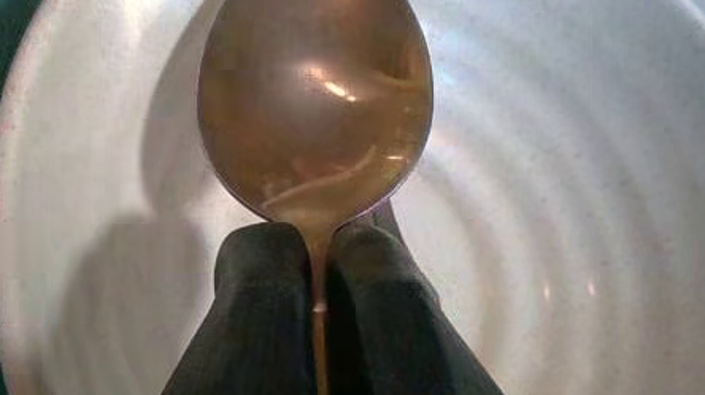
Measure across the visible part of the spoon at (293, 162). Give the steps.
Real size ≈ 3.5 cm
Opposite edges: (201, 130), (388, 195)
Apparent size = √((388 - 201)² + (195 - 130)²) = 198 px
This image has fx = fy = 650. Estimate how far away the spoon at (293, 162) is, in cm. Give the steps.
Distance = focal length × real size / apparent size = 650 × 3.5 / 198 = 11.5 cm
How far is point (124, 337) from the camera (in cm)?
11.6
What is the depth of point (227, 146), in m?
0.11
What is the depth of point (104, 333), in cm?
11.2
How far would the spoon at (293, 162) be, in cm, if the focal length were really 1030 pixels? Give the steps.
Distance = focal length × real size / apparent size = 1030 × 3.5 / 198 = 18.2 cm
